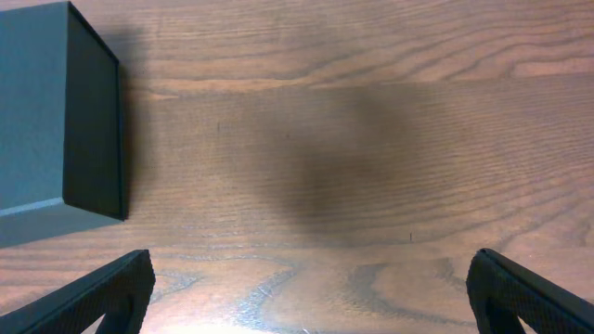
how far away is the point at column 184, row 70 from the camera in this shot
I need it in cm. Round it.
33 centimetres
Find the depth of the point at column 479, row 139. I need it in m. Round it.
0.30 metres
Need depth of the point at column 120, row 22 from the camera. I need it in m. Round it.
0.35 metres
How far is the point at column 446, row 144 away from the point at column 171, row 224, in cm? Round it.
28 centimetres
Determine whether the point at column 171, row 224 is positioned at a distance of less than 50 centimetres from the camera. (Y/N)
Y
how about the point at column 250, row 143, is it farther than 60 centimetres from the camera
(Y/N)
N
